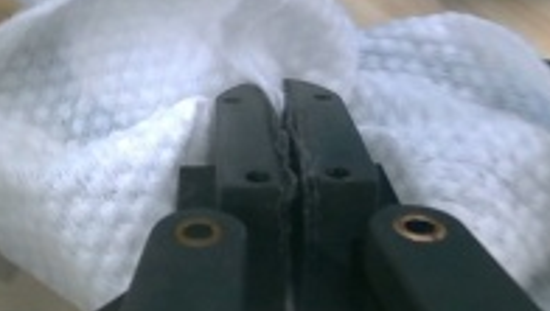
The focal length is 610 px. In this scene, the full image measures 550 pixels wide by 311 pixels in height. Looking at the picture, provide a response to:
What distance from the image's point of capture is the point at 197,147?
0.306 ft

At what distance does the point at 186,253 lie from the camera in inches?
2.42

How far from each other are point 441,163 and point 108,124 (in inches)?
2.08

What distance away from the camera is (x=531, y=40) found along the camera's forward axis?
16.0 cm

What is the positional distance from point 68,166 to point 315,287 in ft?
0.139

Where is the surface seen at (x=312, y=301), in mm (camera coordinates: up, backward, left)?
(-17, -76, -4)

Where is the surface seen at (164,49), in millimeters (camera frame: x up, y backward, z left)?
(18, -100, 19)

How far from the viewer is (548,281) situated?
0.304ft

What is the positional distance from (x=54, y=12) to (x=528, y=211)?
8.1 cm

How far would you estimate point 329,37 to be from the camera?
10.9 centimetres

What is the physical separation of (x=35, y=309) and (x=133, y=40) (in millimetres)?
77

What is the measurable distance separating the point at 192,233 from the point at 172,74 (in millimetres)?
40

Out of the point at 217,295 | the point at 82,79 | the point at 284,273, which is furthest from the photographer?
the point at 82,79

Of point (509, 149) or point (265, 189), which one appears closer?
point (265, 189)

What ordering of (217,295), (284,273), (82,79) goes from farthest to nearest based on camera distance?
(82,79)
(284,273)
(217,295)

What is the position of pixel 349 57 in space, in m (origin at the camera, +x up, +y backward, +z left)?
(0.018, -0.111, -0.013)

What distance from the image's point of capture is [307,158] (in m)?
0.076

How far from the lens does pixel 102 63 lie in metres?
0.099

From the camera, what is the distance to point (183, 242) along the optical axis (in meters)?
0.063

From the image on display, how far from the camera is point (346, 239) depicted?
0.074 metres

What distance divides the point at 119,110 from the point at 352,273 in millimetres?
47

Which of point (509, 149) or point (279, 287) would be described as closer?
point (279, 287)

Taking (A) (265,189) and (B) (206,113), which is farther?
(B) (206,113)
